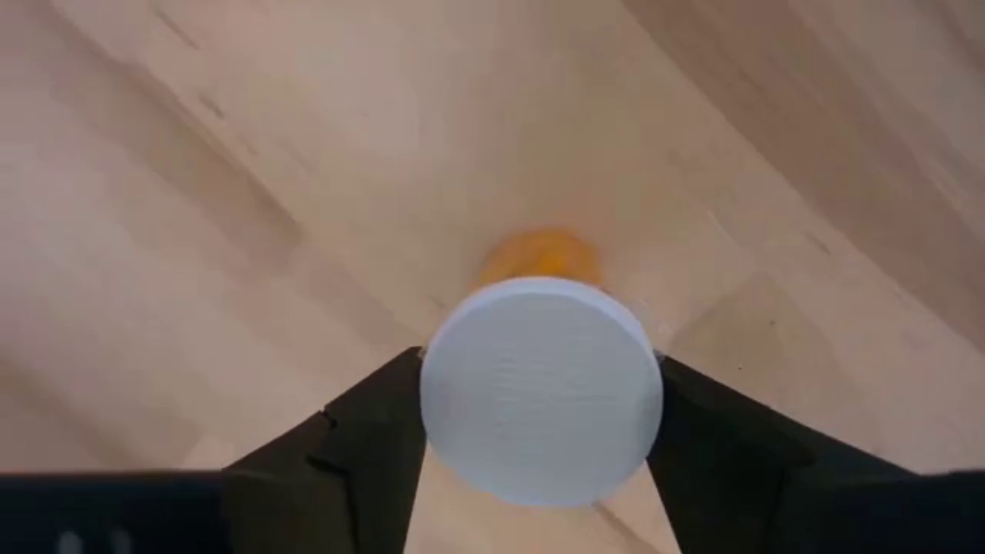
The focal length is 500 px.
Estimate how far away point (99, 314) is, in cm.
18.1
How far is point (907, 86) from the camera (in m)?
0.128
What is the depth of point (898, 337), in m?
0.149
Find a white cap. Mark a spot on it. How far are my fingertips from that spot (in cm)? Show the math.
Where the fingertips would meet: at (538, 365), depth ≈ 10.9 cm
White cap: at (542, 387), depth ≈ 8.9 cm
Ahead = object depth − fingertip depth = 8.9 − 10.9 = -2.0 cm
Right of the fingertips ≈ -0.1 cm
Down from the fingertips ≈ 0.1 cm
Total distance = √(ahead² + right² + down²) = √((-2.0)² + (-0.1)² + 0.1²) = 2.0 cm
